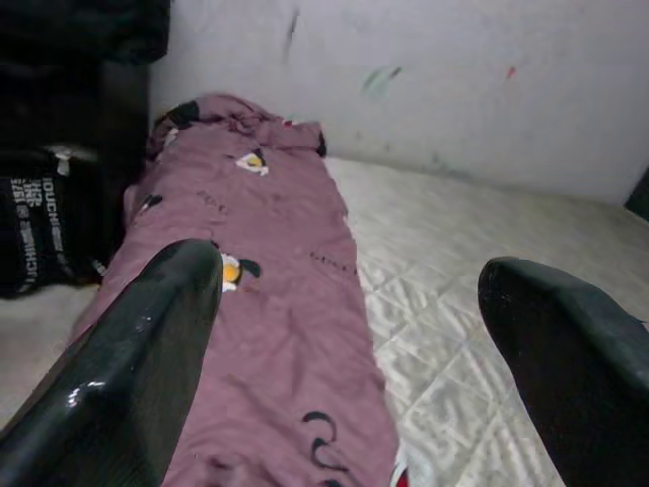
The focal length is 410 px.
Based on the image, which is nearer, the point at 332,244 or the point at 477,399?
the point at 477,399

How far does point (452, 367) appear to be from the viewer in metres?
0.65

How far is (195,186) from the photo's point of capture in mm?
902

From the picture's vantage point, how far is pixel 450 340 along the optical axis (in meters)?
0.71

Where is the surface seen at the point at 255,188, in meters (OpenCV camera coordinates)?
(-0.165, -0.132, 0.960)

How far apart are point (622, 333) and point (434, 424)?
551mm

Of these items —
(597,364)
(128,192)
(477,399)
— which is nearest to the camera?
(597,364)

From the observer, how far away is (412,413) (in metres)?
0.56

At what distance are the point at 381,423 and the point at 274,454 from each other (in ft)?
0.44

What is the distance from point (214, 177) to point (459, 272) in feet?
1.96

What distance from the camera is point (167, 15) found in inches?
37.63

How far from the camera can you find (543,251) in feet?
3.71

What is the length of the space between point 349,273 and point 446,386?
27.1 centimetres

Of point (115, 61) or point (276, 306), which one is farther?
point (115, 61)

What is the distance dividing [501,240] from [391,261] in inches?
16.12

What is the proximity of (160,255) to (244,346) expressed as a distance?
1.646 ft

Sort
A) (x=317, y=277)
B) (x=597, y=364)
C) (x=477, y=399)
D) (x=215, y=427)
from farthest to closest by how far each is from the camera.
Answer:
(x=317, y=277) → (x=477, y=399) → (x=215, y=427) → (x=597, y=364)

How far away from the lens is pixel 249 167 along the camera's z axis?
3.369 ft

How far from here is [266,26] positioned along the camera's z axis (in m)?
1.18

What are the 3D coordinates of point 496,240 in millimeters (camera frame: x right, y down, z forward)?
(461, -11, 1116)

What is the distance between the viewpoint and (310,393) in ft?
1.68

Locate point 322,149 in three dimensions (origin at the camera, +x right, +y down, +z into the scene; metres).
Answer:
(-0.011, -0.303, 1.314)
